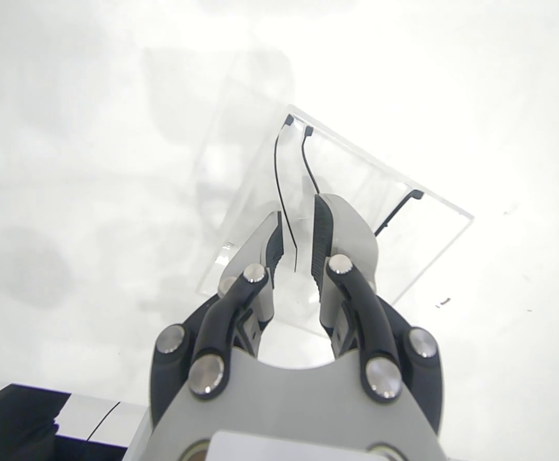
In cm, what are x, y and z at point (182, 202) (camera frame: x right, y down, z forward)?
(-5.5, -1.7, 13.7)

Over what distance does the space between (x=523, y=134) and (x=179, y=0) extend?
0.18 meters

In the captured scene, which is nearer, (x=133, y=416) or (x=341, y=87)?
(x=341, y=87)

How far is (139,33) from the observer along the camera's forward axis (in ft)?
0.32

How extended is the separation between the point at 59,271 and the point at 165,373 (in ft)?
0.47

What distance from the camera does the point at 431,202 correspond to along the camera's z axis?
13.4 cm

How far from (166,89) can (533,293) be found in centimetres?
28.2

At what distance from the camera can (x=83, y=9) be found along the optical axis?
0.10m

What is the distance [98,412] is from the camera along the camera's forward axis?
4.933 feet

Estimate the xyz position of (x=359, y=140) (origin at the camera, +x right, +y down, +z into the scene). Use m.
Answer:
(0.043, -0.048, 0.117)

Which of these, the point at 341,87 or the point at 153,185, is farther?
the point at 153,185

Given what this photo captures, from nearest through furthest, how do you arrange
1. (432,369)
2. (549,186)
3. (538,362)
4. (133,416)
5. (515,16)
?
1. (432,369)
2. (515,16)
3. (549,186)
4. (538,362)
5. (133,416)

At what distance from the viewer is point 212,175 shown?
129mm

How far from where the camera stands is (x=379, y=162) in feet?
0.40

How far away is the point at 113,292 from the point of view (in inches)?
6.70

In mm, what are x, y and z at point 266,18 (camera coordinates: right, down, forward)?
(-5, -92, 94)

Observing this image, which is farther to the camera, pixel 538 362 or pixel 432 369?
pixel 538 362

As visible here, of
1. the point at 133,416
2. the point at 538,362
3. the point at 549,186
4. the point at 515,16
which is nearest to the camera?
the point at 515,16

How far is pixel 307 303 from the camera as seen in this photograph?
0.17m

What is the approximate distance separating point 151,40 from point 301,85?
6.8 centimetres

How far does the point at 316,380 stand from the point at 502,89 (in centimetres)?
15.6

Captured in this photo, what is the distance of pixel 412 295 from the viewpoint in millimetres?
171

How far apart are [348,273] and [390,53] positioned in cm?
10.3
